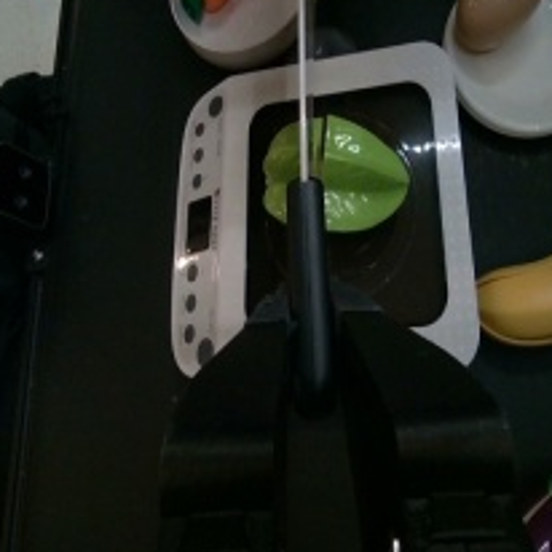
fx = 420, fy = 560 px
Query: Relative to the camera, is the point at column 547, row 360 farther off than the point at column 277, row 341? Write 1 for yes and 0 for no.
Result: 1
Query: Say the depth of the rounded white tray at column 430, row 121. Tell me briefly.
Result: Looks like 25.1 centimetres.
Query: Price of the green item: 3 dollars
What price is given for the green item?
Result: 3 dollars
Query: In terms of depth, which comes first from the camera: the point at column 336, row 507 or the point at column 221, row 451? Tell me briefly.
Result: Should be the point at column 221, row 451.
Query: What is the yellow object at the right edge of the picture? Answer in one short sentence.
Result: It looks like part of a banana.
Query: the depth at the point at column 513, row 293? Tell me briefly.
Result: 22.1 centimetres, roughly.
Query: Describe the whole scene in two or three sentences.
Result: A black gripper holding a thin tool with a dark handle reaches over a white-framed device with buttons, which has a shiny green item on its dark surface. Around it on a dark tabletop are a white bowl, a white dish with a brownish object, and a yellow item at the right. The lighting is dim.
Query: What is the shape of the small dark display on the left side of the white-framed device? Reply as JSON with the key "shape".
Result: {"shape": "rectangle"}
